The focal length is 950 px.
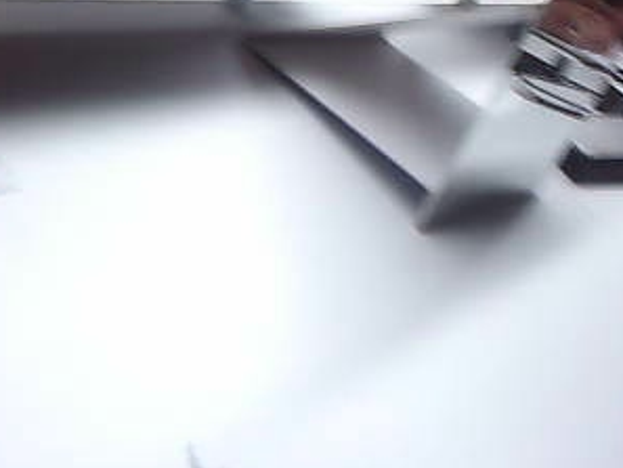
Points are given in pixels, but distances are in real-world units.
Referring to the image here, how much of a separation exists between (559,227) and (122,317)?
1.422 feet

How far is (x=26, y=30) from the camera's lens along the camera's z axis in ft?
1.974

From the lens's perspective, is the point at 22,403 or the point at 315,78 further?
the point at 315,78

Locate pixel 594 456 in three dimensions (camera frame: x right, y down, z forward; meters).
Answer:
(0.168, 0.132, 0.572)

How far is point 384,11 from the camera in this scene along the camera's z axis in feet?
3.060

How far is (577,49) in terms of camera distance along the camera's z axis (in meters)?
0.652

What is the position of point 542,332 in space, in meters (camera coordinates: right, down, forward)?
(0.156, 0.067, 0.644)

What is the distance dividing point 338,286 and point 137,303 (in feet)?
0.452

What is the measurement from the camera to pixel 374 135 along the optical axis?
2.307ft

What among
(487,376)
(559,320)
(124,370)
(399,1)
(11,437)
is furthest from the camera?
(399,1)

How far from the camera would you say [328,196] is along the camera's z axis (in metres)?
0.637

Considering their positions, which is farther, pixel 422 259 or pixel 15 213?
pixel 422 259

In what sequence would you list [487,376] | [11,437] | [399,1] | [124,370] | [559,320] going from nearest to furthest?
[11,437]
[124,370]
[487,376]
[559,320]
[399,1]

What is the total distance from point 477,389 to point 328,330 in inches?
3.90

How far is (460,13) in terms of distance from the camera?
1.049 m

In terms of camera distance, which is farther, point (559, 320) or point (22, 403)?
point (559, 320)

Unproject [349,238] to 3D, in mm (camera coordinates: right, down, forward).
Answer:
(24, 3, 612)

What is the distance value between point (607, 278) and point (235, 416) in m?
0.405

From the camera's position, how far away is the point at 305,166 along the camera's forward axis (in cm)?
64.9

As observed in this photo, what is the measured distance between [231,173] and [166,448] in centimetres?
22.1

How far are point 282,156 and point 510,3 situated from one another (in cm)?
65.3

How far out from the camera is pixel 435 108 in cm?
79.0

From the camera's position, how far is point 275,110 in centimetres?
68.5
